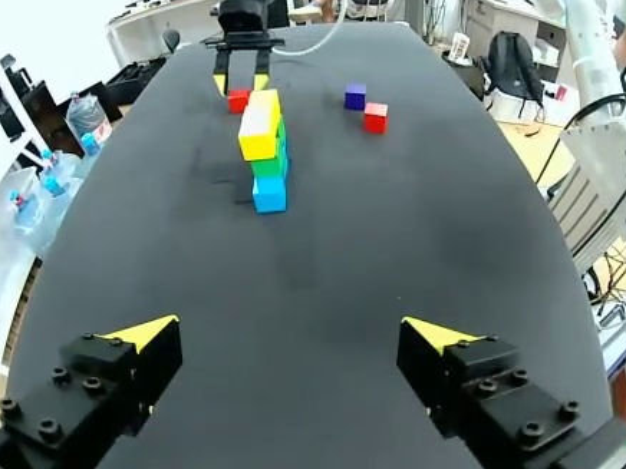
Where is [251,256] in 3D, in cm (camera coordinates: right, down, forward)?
(-6.0, 2.2, 29.7)

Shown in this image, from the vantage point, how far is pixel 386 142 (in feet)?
1.265

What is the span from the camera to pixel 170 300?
271mm

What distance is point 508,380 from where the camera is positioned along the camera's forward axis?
0.208ft

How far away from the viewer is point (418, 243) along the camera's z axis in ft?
0.965

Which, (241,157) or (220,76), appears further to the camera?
(220,76)

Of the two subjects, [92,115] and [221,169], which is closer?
[221,169]

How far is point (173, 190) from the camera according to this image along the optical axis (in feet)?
1.177

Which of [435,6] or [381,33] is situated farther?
[435,6]

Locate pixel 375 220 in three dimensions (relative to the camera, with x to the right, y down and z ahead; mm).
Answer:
(66, -15, 315)

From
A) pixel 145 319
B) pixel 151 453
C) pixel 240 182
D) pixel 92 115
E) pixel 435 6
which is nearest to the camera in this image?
pixel 151 453

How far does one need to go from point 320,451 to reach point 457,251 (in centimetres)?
22.4

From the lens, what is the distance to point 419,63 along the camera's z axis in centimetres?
53.4

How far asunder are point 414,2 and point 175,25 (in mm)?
2508

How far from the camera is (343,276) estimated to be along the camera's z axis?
28.0 centimetres

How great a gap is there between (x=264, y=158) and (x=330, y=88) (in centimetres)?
27.5

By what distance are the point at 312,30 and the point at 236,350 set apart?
0.787 meters

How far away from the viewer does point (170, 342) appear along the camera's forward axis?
0.304ft

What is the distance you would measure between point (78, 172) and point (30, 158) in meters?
0.446

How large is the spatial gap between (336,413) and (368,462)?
0.051 m

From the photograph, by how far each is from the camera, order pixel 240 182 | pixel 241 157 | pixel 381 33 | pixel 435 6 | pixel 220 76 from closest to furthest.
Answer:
pixel 240 182
pixel 241 157
pixel 220 76
pixel 381 33
pixel 435 6

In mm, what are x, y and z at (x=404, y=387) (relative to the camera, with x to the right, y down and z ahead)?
(76, 125, 216)

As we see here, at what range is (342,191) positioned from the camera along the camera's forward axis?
0.339 m
